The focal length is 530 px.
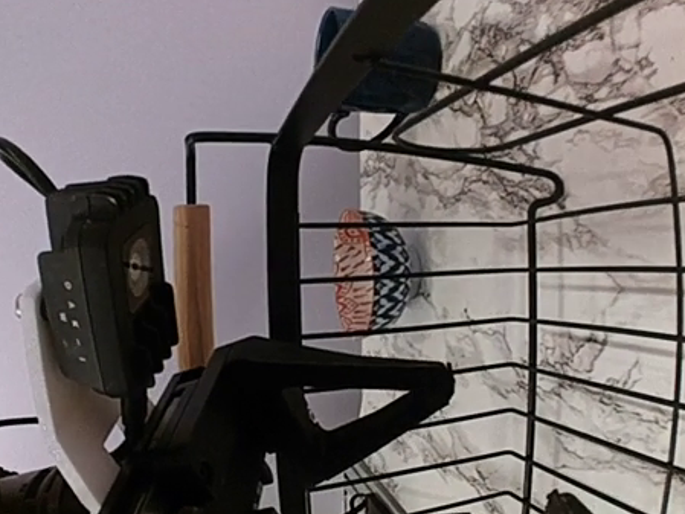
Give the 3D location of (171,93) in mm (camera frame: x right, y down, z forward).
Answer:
(-217, -206, 623)

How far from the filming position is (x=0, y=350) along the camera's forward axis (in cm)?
57.0

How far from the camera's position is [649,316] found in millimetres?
209

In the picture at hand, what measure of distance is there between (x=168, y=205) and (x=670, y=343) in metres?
0.57

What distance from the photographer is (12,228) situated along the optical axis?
22.47 inches

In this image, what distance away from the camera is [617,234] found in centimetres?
22.9

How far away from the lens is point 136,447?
0.498ft

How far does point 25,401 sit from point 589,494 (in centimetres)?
64.3

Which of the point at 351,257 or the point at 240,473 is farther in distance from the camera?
the point at 351,257

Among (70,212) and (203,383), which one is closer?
(70,212)

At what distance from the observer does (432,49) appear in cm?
39.7

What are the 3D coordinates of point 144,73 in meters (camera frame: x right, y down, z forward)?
(-0.254, -0.233, 0.612)

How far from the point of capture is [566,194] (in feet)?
0.87

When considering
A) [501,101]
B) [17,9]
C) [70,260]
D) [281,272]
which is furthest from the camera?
[17,9]

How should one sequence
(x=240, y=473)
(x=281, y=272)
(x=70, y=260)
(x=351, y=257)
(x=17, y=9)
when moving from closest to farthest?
(x=70, y=260) < (x=240, y=473) < (x=281, y=272) < (x=351, y=257) < (x=17, y=9)

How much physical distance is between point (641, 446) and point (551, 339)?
0.282 ft

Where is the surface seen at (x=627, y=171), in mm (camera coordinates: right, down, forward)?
(134, -41, 221)

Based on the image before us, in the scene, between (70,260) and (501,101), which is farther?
(501,101)

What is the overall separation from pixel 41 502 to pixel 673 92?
0.942 feet

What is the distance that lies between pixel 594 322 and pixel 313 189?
18.72 inches

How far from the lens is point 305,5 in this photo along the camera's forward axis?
66.5 cm

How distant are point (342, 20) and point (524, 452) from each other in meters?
0.33

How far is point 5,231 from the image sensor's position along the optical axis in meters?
0.57
